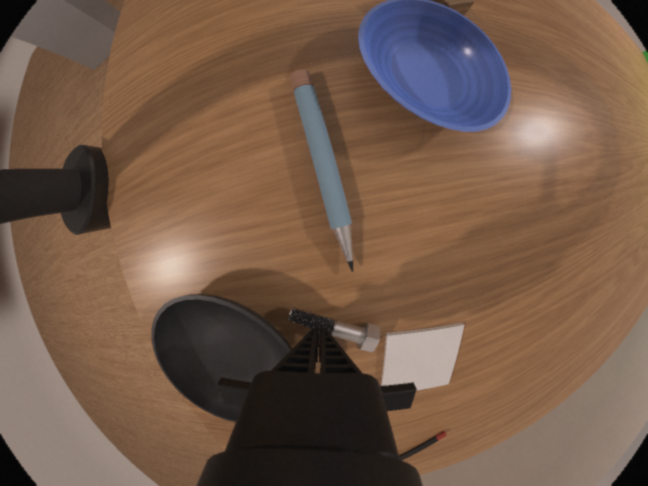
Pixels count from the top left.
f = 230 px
Q1. Of the tile at x=421, y=355 and the marker at x=323, y=161, which one is farther from the camera?
A1. the tile

Q2. So how far away from us is the bolt at x=339, y=328 in this picture, in millimeters?
A2. 145 mm

Q3. Tell me which of the pencil at x=422, y=446 and pixel x=398, y=140 is more distant from the lens.
A3. the pencil at x=422, y=446

Q4. What is the distance between the camera and pixel x=286, y=271, in millimeters?
A4. 154 mm

